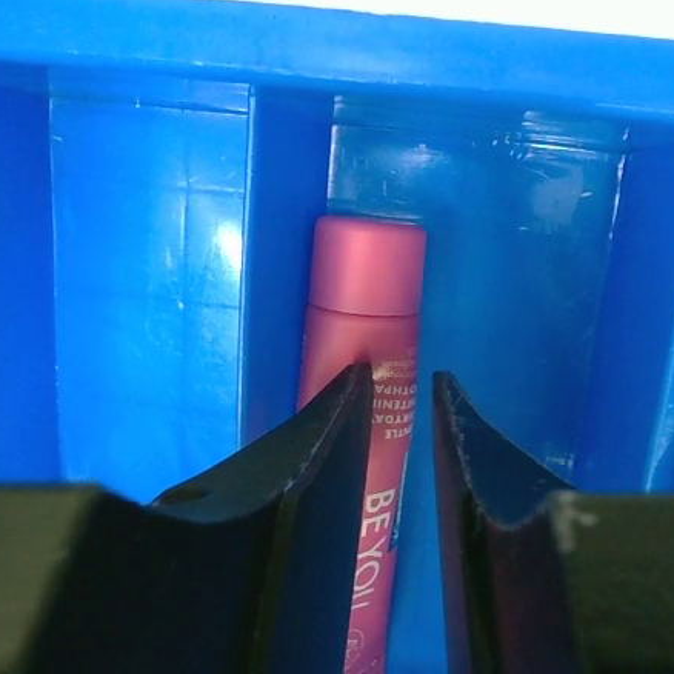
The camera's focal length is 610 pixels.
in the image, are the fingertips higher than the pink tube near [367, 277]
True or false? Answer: False.
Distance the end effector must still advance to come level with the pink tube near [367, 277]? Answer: It's 1.1 centimetres.
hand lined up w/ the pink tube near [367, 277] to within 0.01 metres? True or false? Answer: False
